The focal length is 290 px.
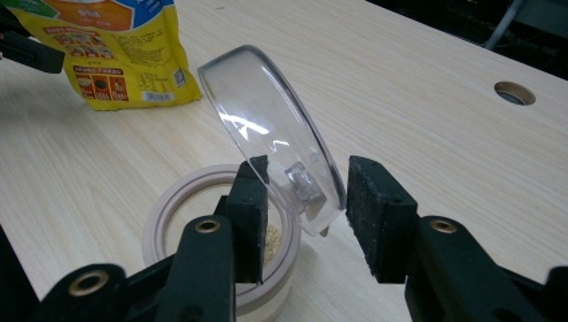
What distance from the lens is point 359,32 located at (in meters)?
0.460

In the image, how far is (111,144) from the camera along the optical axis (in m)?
0.300

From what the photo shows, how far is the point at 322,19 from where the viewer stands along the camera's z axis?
48.1 cm

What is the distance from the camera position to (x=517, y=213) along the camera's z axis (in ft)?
0.879

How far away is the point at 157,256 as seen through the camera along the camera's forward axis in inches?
5.11

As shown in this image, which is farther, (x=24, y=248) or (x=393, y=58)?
(x=393, y=58)

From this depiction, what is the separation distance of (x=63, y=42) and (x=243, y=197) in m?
0.303

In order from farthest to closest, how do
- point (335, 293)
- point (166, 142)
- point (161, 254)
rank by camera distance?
1. point (166, 142)
2. point (335, 293)
3. point (161, 254)

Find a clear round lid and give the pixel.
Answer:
[268, 114]

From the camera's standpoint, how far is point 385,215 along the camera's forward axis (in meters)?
0.077

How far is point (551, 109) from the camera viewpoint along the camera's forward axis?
36.2 centimetres

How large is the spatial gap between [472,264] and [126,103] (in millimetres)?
350

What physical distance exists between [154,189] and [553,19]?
1665mm

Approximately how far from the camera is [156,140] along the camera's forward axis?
30.5cm

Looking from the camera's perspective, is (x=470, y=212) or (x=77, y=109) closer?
(x=470, y=212)

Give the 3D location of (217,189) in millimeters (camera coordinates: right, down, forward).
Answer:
(-40, 18, 178)

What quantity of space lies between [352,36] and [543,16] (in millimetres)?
1317

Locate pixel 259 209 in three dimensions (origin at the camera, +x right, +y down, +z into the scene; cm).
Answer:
(-0.6, 1.3, 7.8)
